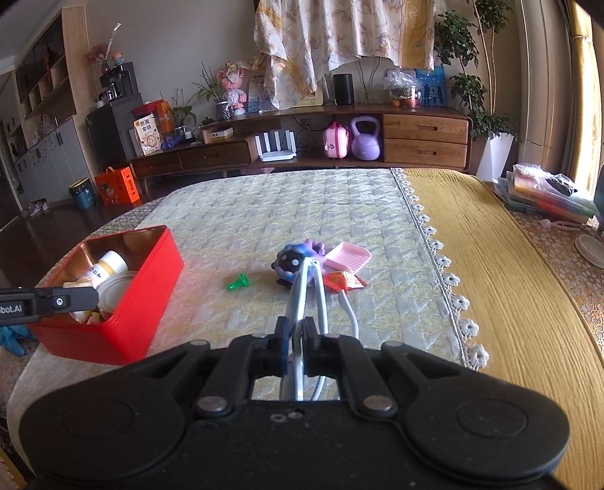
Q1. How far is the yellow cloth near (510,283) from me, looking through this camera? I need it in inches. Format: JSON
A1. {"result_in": 10.3}

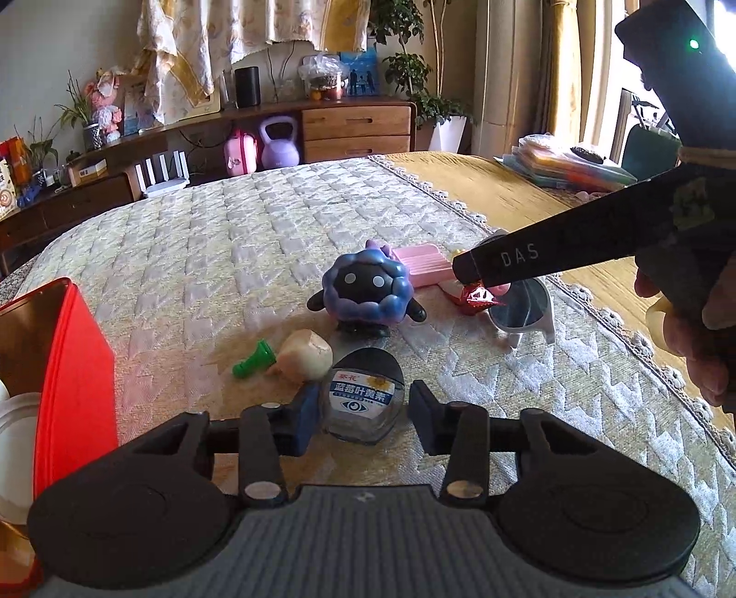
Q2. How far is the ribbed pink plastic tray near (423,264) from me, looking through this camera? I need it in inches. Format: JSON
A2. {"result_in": 9.8}

